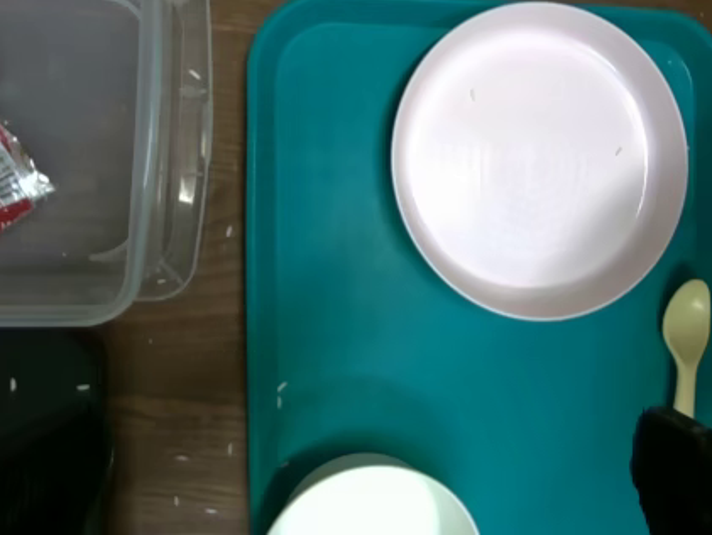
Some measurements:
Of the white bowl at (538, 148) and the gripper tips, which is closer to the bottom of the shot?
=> The gripper tips.
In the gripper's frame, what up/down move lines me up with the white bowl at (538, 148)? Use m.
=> Down 0.031 m.
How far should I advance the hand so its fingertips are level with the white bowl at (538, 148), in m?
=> 0.257 m.
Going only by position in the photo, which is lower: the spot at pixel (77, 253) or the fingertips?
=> The fingertips.
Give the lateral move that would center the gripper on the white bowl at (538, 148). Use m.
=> Right 0.102 m.
